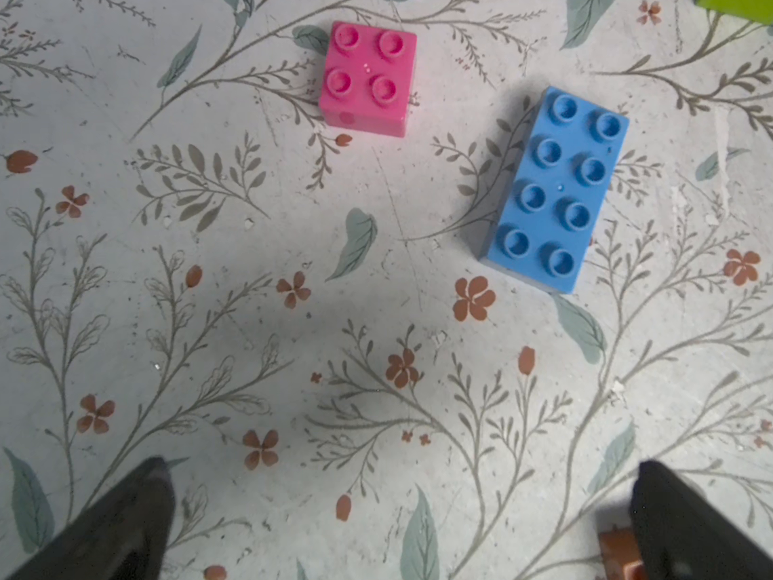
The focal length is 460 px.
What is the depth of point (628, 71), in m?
0.186
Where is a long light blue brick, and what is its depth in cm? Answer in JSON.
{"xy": [557, 188], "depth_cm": 16.0}
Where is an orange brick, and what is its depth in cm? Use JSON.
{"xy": [623, 574], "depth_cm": 14.7}
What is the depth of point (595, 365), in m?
0.171
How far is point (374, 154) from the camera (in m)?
0.181
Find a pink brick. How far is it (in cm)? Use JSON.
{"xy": [368, 79], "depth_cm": 16.4}
